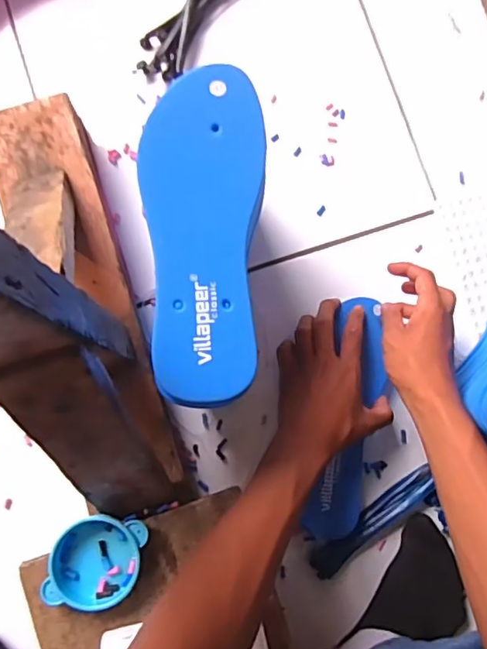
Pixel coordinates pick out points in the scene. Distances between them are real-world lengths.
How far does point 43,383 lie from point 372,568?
15.48 inches

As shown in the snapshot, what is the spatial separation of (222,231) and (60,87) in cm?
35.9

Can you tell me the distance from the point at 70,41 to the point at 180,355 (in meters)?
0.45

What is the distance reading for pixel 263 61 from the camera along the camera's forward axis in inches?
24.83

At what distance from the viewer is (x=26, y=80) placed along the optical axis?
24.58 inches

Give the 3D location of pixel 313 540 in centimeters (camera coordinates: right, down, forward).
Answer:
(7.1, 22.0, 54.8)

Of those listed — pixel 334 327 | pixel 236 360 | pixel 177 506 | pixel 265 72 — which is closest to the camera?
pixel 236 360

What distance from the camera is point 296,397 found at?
1.665 feet

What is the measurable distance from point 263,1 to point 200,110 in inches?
13.02

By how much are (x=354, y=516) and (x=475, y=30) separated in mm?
571

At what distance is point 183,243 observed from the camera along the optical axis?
38.7cm

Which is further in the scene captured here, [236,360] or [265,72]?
[265,72]

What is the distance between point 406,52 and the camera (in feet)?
2.07

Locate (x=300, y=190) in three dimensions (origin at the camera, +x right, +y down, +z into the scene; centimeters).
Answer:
(6.4, -15.0, 60.7)

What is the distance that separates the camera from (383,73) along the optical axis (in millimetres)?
630

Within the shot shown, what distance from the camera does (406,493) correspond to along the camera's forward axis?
0.55 m

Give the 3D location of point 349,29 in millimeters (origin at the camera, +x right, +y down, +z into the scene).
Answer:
(125, -348, 640)

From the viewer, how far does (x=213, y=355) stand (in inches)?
14.76

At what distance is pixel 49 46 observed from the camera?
2.065ft

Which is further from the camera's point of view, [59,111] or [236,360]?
[59,111]

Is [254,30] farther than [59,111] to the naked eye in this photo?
Yes

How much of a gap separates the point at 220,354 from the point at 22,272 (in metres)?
0.16

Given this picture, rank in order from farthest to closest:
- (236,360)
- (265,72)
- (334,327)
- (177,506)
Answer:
(265,72)
(334,327)
(177,506)
(236,360)
